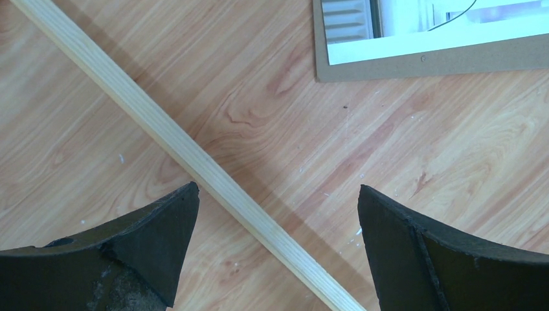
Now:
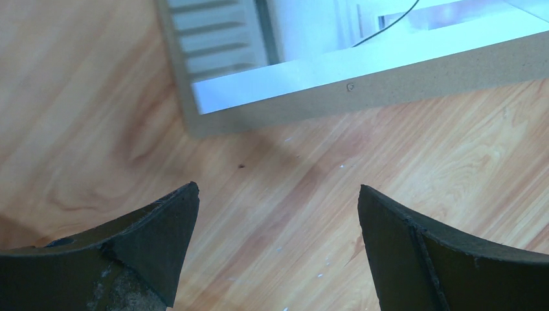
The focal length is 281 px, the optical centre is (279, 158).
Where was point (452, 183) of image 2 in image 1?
[495, 142]
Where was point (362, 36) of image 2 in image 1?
[434, 24]
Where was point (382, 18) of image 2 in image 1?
[448, 13]
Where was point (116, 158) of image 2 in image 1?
[269, 90]
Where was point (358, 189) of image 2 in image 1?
[423, 136]
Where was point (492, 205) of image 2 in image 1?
[529, 167]
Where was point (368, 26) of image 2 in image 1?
[439, 18]
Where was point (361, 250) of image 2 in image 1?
[422, 188]
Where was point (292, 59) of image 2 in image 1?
[389, 36]
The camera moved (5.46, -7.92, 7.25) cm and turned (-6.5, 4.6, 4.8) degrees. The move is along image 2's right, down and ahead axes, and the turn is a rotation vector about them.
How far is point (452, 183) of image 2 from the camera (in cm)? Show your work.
Same point in image 1: (495, 142)
Lens distortion: small
Without the rotation = (495, 142) rotated by (6.5, -4.6, -4.8) degrees = (461, 95)
Disparity in y = 95 - 183 = -88 px
Pixels from centre = 95 - 158 = -63 px
Depth = (focal length * move down - pixels from centre * move ahead) / disparity = (281 * (-7.92) - (-63) * 7.25) / (-88) = (-2225.52 - (-456.75)) / (-88) = -1768.77 / (-88) = 20.1 cm
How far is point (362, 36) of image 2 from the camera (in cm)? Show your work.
Same point in image 1: (434, 24)
Lens distortion: small
Without the rotation = (434, 24) rotated by (6.5, -4.6, -4.8) degrees = (401, -23)
Disparity in y = -23 - 36 = -59 px
Pixels from centre = -23 - 158 = -181 px
Depth = (focal length * move down - pixels from centre * move ahead) / disparity = (281 * (-7.92) - (-181) * 7.25) / (-59) = (-2225.52 - (-1312.25)) / (-59) = -913.27 / (-59) = 15.5 cm
